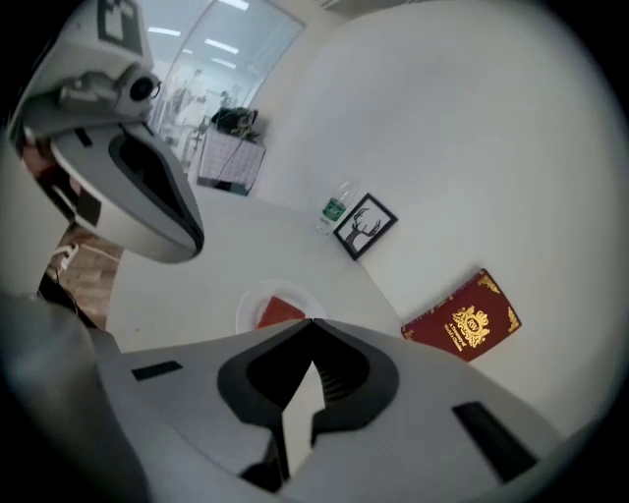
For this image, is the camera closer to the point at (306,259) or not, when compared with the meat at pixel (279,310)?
no
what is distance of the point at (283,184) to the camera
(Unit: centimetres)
102.9 cm
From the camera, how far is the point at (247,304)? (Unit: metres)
0.205 m
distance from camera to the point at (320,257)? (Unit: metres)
0.420 m
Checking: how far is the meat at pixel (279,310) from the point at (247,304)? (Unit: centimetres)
5.1 cm
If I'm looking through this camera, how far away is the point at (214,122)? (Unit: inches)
49.0 in
